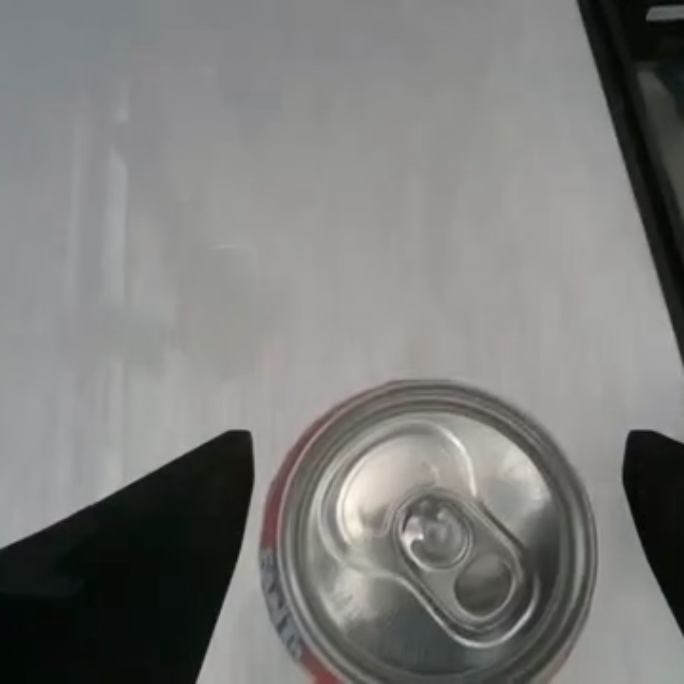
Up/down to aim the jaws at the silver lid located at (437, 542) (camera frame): Down
